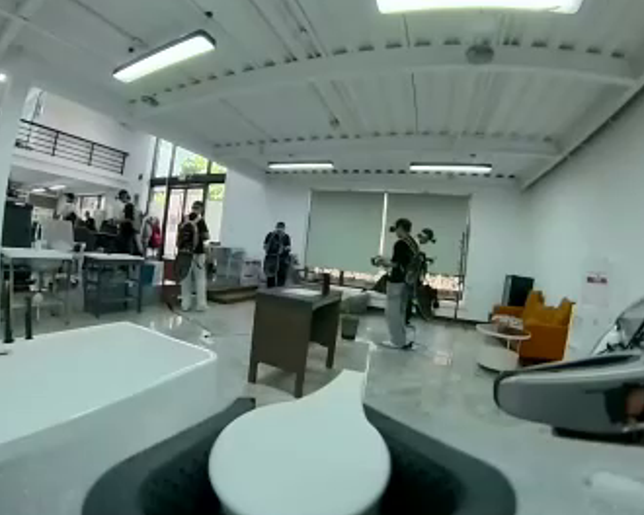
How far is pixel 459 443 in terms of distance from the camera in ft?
5.343

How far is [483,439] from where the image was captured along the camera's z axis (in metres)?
1.672

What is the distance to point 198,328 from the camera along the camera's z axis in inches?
134.42

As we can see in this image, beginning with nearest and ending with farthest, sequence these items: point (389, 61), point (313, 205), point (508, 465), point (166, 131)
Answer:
point (508, 465)
point (389, 61)
point (166, 131)
point (313, 205)

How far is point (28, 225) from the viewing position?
243.3 centimetres

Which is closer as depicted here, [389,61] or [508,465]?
[508,465]

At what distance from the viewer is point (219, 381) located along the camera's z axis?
84.81 inches

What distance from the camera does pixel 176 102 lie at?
3.021 m

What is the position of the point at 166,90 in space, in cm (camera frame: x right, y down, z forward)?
(-190.3, -209.9, 308.8)

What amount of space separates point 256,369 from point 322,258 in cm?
402.8

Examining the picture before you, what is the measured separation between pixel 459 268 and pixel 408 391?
12.892ft

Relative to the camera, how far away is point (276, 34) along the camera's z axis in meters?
2.148

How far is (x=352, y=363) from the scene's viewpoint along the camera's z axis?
2970 mm

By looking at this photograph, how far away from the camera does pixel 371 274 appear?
5.835 m

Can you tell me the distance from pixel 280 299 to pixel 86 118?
6.118 m

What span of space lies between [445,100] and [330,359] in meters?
3.096

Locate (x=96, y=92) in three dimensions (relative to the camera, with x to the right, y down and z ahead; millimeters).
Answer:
(-2795, -2098, 2806)

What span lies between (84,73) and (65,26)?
91.3 cm

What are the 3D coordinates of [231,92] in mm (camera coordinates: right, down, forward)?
(-941, -1762, 2795)

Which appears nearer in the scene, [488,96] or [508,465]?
[508,465]

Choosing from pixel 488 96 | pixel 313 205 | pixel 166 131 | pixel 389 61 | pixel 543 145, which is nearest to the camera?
pixel 389 61

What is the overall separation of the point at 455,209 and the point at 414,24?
4.390 metres
